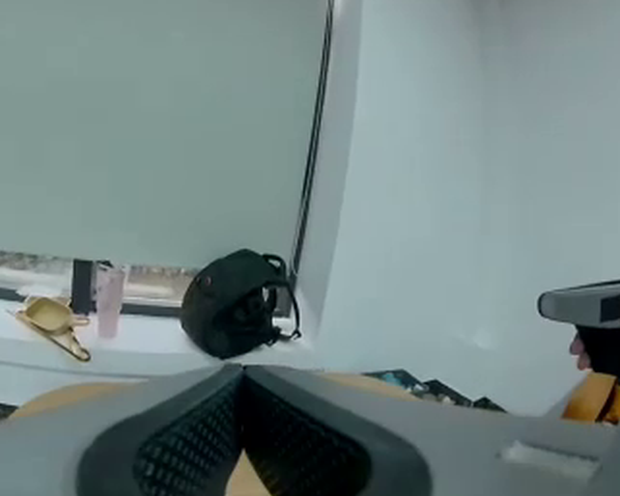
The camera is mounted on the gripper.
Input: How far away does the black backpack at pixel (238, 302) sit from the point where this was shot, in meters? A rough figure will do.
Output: It's about 0.91 meters away.
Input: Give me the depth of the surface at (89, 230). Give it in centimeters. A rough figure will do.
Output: Maybe 86 centimeters.
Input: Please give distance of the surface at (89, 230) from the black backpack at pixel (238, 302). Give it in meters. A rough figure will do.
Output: 0.61 meters or so.
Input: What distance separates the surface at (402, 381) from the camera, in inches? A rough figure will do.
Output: Depth: 50 inches.
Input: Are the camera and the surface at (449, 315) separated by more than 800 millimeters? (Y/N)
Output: Y
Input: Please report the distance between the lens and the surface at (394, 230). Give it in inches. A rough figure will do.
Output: Close to 51 inches.
